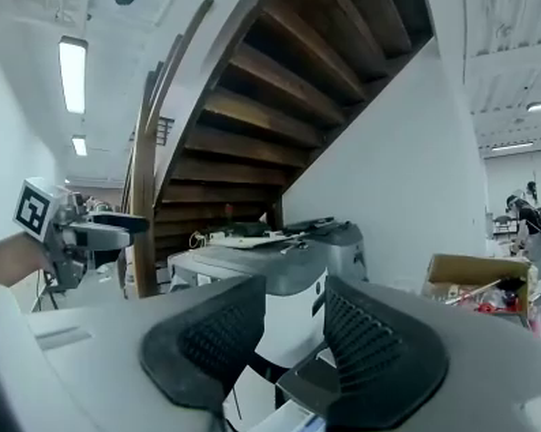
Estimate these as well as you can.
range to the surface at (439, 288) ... 90.5 cm
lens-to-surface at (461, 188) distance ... 106.5 cm
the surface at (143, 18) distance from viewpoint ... 93.2 cm
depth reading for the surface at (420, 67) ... 107.4 cm
